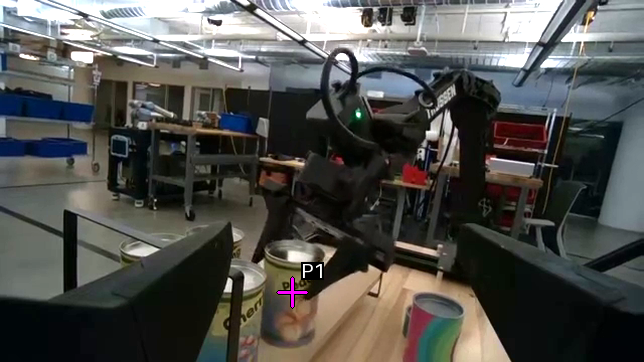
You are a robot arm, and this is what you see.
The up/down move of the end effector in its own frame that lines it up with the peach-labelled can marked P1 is seven inches down.
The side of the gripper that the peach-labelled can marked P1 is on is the left.
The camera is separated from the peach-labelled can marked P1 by thirteen inches.
